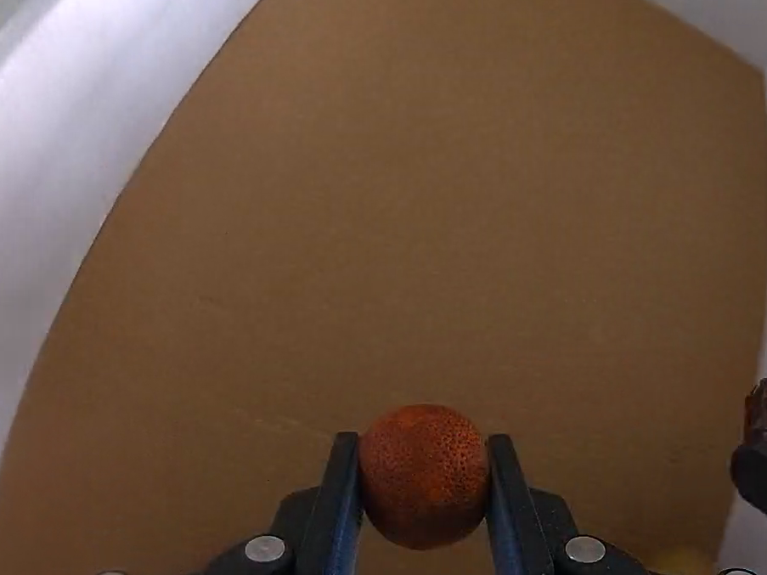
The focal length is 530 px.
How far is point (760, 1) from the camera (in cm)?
22.1
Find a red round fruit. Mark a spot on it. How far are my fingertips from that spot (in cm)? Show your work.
Where the fingertips would meet: pixel (418, 451), depth ~ 13.1 cm
Red round fruit: pixel (423, 456), depth ~ 10.1 cm
Forward = object depth - fingertip depth = 10.1 - 13.1 = -3.0 cm
Right of the fingertips ~ 0.1 cm
Down from the fingertips ~ -0.7 cm
Distance = sqrt(forward**2 + right**2 + down**2) = sqrt((-3.0)**2 + 0.1**2 + (-0.7)**2) = 3.1 cm
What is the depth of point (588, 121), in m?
0.227
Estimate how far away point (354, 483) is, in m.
0.101
